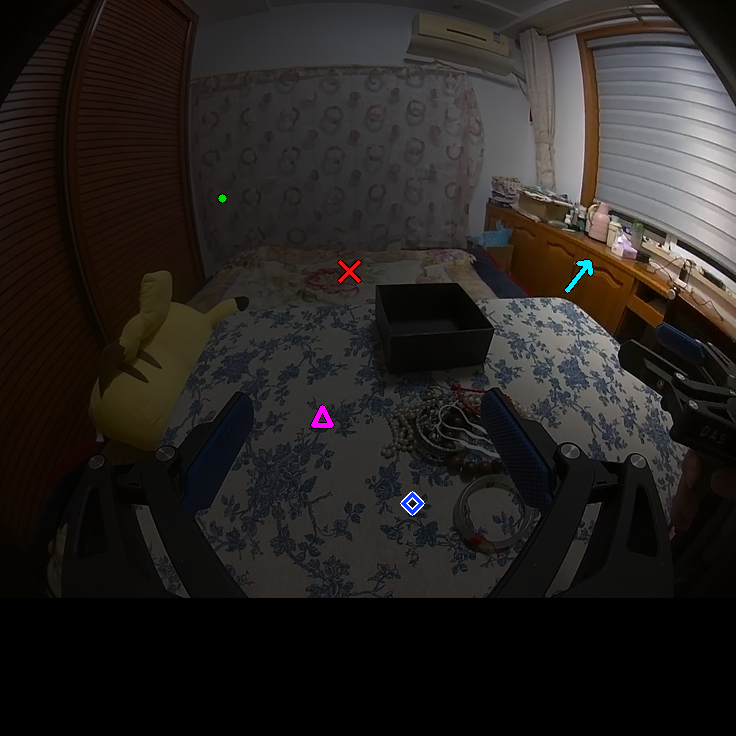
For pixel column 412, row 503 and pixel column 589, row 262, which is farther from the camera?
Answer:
Pixel column 589, row 262
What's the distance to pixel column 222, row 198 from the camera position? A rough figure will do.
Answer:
Roughly 1864 mm
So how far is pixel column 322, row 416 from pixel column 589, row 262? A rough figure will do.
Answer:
Roughly 1590 mm
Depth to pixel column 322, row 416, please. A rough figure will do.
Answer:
Roughly 274 mm
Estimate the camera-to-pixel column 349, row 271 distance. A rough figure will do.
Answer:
Roughly 1322 mm
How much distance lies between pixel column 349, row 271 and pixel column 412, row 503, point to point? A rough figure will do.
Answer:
Roughly 1190 mm
